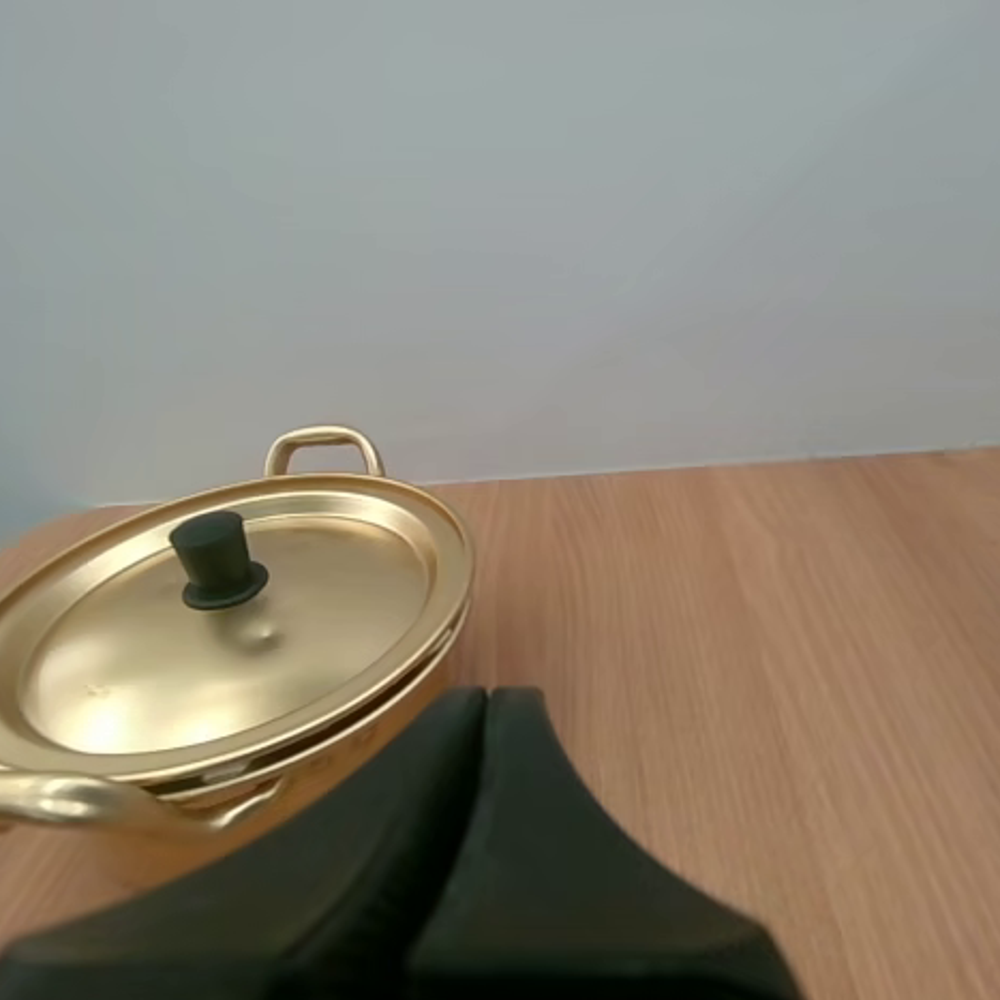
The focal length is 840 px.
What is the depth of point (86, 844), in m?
0.29
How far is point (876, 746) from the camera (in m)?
0.30
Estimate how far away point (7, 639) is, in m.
0.27
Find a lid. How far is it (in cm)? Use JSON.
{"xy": [213, 630], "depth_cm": 26.2}
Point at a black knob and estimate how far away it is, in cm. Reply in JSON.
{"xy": [208, 540], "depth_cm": 26.0}
